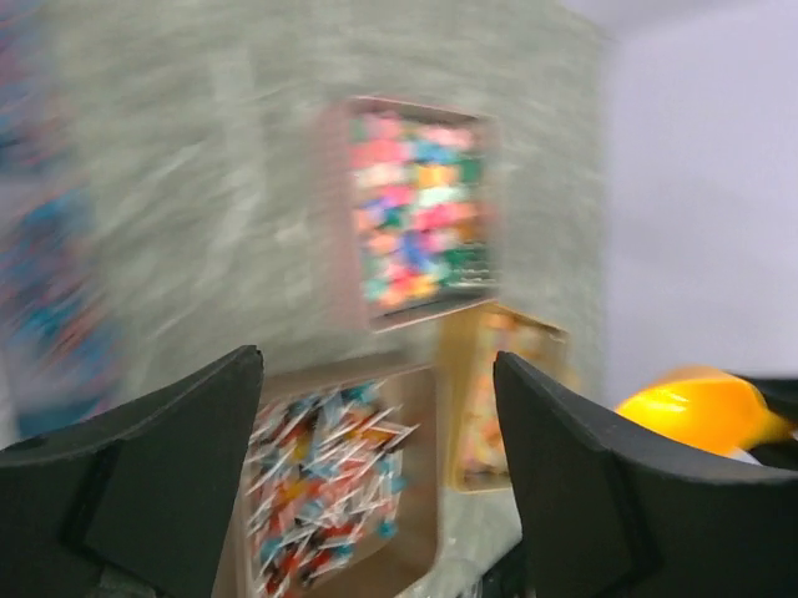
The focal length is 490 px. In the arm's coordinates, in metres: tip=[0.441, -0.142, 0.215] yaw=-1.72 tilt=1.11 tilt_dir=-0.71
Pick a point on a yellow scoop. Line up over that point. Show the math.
Yellow scoop: pixel (702, 408)
Where the gripper would land: (140, 325)
Gap right in the picture ≈ 0.229 m
Gap up in the picture ≈ -0.045 m
Picture right, in the arm's axes = (cos(yaw), sin(yaw)) = (cos(-1.72), sin(-1.72)) = (-0.149, -0.989)
Picture up, in the arm's axes = (-sin(yaw), cos(yaw)) = (0.989, -0.149)
Move = gap right × picture right + gap up × picture up = 0.229 × (-0.149, -0.989) + (-0.045) × (0.989, -0.149) = (-0.079, -0.220) m
Target = tip + move = (0.441, -0.142) + (-0.079, -0.220) = (0.362, -0.362) m
Length of the move = √((-0.079)² + (-0.220)²) = 0.234 m
Lined up before the move (within 0.02 m)? 0.234 ≥ 0.02, so no
